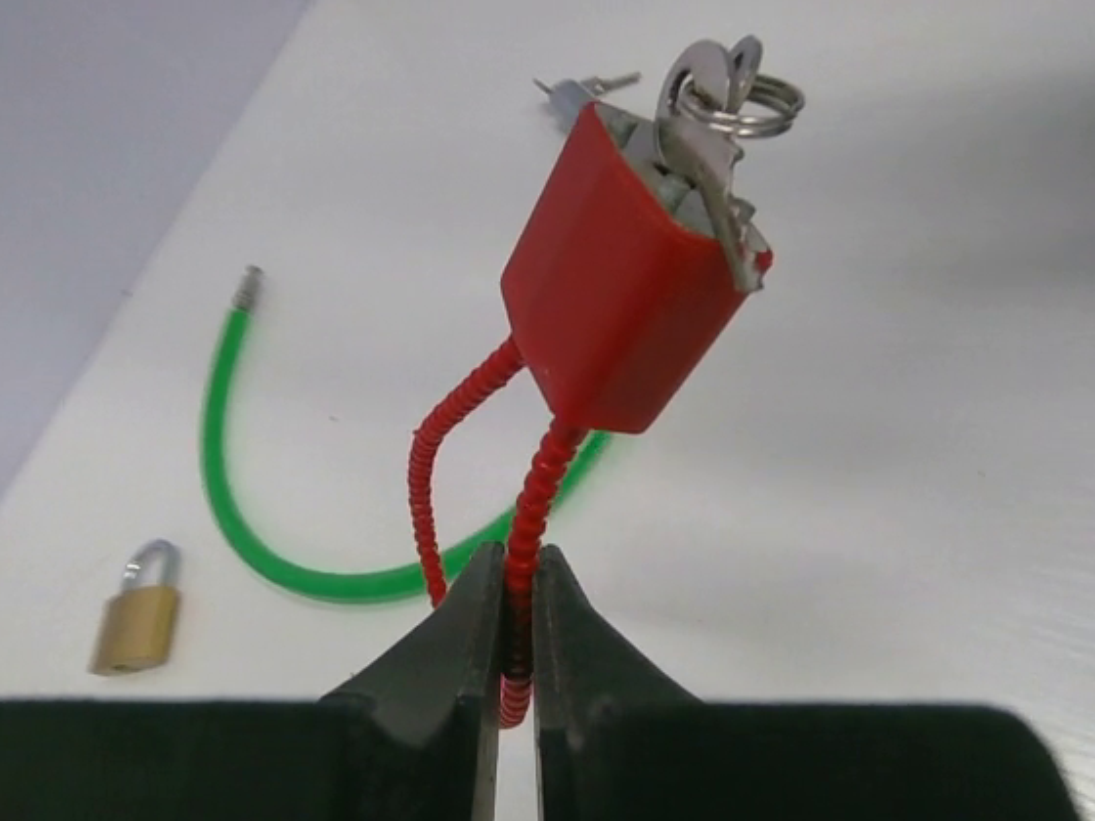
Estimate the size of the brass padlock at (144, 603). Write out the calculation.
Physical size: about 7.4 cm
Endpoints: (126, 673), (162, 539)
Apparent size = sqrt((162 - 126)^2 + (673 - 539)^2) = 139 px
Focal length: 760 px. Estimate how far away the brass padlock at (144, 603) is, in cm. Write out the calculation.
Depth = focal length * physical size / apparent size = 760 * 7.4 / 139 = 40.5 cm
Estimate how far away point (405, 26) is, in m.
0.565
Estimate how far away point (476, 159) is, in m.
0.440
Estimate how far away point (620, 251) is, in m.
0.086
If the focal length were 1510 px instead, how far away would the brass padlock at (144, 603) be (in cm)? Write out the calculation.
Depth = focal length * physical size / apparent size = 1510 * 7.4 / 139 = 80.4 cm
